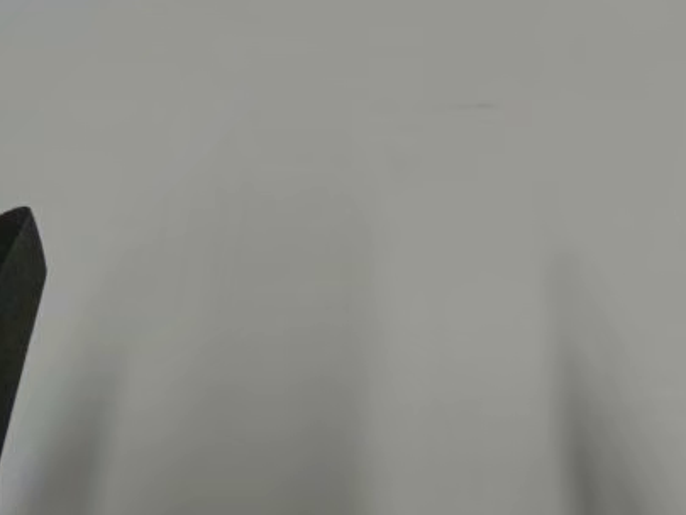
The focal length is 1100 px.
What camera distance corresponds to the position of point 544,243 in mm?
276

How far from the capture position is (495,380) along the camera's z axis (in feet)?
0.789

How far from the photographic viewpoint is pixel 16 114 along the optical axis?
1.055 feet

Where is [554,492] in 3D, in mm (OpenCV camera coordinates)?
(43, 47, 218)

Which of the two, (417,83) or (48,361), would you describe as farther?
(417,83)

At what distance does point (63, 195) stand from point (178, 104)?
0.050 m

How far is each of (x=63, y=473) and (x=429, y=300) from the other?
3.63 inches

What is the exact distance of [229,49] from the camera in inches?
13.66

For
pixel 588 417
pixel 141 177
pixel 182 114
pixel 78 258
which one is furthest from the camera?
pixel 182 114

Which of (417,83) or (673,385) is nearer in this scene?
(673,385)

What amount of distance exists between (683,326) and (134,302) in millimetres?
129

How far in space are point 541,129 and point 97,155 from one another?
12.5 centimetres

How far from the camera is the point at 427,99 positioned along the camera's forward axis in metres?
0.326

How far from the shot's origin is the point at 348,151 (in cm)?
30.6

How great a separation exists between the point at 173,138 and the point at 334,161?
0.154 feet

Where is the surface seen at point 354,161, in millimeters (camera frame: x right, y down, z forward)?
(3, -26, 302)

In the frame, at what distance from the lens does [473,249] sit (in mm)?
274

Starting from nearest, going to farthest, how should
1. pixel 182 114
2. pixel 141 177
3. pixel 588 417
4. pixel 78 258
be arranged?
pixel 588 417, pixel 78 258, pixel 141 177, pixel 182 114

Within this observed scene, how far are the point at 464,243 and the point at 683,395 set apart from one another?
0.068 metres

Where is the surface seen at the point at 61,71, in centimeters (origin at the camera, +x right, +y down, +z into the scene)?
(-8.6, -5.6, 33.9)

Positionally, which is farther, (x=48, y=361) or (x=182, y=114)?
(x=182, y=114)

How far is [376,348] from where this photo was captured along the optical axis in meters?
0.248

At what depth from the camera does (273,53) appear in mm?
347
